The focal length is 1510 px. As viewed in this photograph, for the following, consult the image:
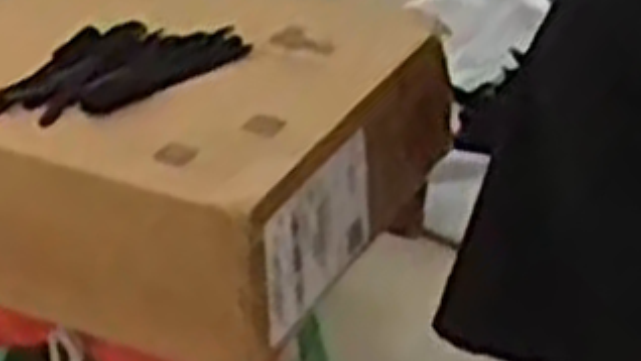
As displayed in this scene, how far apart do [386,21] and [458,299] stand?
0.25 metres

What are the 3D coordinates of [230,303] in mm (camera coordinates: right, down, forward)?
(-62, 84, 1041)

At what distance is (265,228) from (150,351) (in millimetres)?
165

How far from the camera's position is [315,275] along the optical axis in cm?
112.3

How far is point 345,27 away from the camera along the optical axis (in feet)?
4.08

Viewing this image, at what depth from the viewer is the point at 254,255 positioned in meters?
1.02

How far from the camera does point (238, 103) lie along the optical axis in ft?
3.76

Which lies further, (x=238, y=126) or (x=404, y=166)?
(x=404, y=166)

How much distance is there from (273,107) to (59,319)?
0.23m

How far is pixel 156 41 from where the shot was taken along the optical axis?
1220 mm

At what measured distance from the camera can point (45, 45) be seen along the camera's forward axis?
1191 millimetres

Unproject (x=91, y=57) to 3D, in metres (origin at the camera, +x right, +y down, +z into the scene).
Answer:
(-0.181, -0.097, 1.184)

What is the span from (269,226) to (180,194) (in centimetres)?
6.5

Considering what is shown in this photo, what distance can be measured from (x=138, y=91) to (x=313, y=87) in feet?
0.44

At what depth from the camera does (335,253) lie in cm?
114.4

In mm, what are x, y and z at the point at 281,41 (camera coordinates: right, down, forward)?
(-32, -113, 1226)

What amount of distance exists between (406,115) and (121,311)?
11.50 inches

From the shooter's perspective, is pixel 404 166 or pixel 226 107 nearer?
pixel 226 107

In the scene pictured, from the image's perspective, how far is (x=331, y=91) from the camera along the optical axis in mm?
1158

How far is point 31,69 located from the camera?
1169 mm
